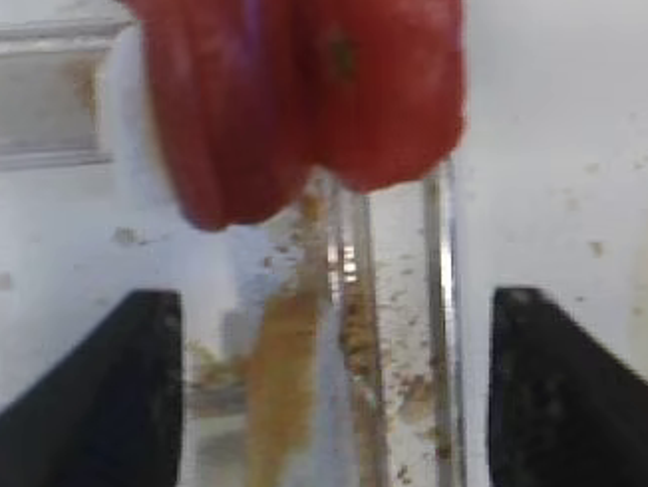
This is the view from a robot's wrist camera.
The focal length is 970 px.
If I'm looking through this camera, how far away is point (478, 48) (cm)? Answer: Roughly 25.0 centimetres.
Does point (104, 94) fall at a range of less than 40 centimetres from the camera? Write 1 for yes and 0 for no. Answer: 1
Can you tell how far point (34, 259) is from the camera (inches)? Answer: Depth: 10.1 inches.
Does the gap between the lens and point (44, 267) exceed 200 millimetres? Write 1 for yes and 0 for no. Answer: 1
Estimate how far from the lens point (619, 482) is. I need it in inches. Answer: 3.1 inches from the camera.
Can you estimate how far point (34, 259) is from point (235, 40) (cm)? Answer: Best guess: 9.9 centimetres.
